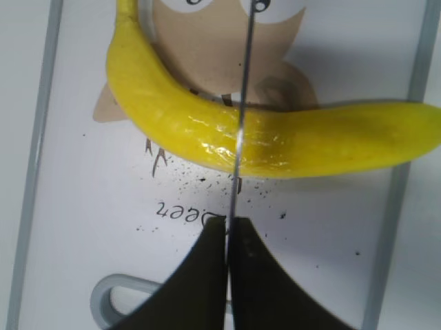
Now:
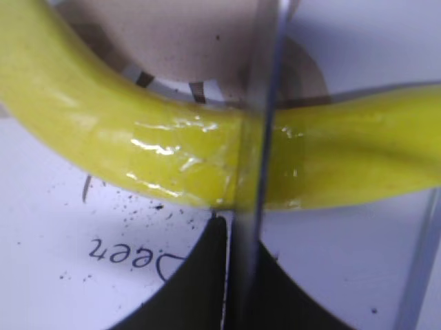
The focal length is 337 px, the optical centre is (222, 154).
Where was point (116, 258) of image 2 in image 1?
[174, 215]
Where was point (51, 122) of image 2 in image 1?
[138, 121]
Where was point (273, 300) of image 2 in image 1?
on the gripper
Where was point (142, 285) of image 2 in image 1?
[191, 234]
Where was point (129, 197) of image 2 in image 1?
[183, 173]
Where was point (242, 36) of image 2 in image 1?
[257, 62]
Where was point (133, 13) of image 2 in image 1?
[185, 51]
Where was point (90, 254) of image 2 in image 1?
[157, 213]
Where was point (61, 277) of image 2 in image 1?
[137, 229]
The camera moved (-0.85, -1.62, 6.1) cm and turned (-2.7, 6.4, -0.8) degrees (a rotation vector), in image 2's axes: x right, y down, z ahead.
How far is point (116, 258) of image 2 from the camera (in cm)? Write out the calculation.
Match in image 1: (174, 215)
Lens distortion: small
With the camera's turn undone = (174, 215) rotated by (2.7, -6.4, 0.8) degrees = (135, 199)
Shift in y = 199 - 258 = -59 px
Pixels from centre = 199 - 154 = 45 px
Depth = (focal length × move down - pixels from centre × move ahead) / shift = (337 × (-1.62) - 45 × 6.1) / (-59) = (-545.94 - 274.5) / (-59) = -820.44 / (-59) = 13.9 cm
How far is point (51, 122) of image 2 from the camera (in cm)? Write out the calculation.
Match in image 1: (138, 121)
Lens distortion: small
With the camera's turn undone = (138, 121) rotated by (2.7, -6.4, 0.8) degrees = (97, 102)
Shift in x = 97 - 51 = 46 px
Pixels from centre = 97 - 222 = -125 px
Depth = (focal length × move right - pixels from centre × move ahead) / shift = (337 × (-0.85) - (-125) × 6.1) / 46 = (-286.45 - (-762.5)) / 46 = 476.05 / 46 = 10.3 cm
